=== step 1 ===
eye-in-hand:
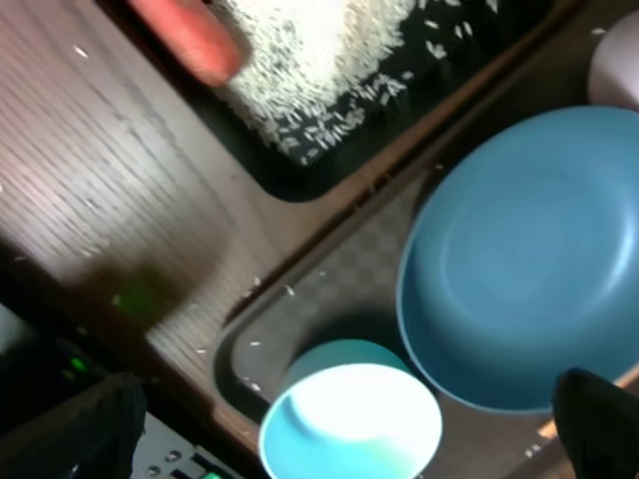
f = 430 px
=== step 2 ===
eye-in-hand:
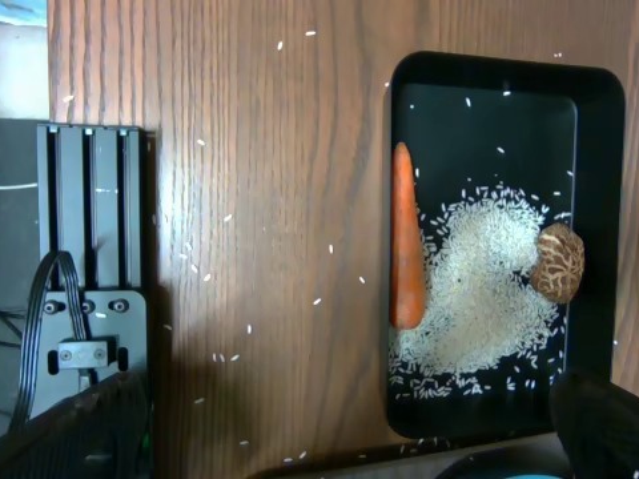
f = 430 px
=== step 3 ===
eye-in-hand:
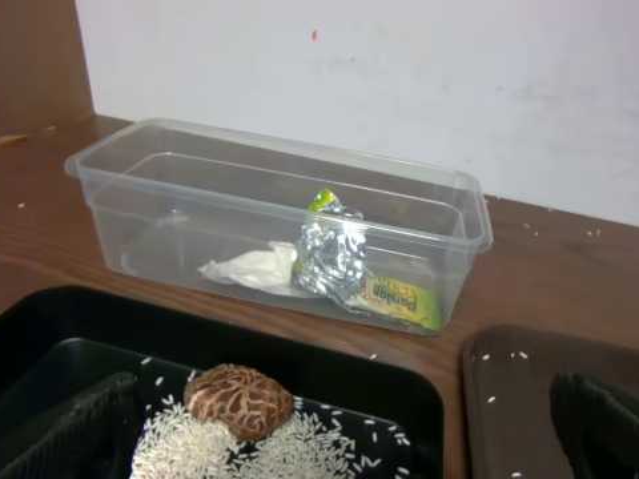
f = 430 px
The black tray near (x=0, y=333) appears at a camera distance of 268 mm.
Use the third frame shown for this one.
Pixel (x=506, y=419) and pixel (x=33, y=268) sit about 389 mm from each other.
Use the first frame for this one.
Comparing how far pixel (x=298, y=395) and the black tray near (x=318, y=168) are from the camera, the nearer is the black tray near (x=318, y=168).
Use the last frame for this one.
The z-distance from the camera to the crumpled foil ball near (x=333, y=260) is 323 mm.
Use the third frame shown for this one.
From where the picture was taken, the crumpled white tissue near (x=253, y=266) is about 345 mm away.
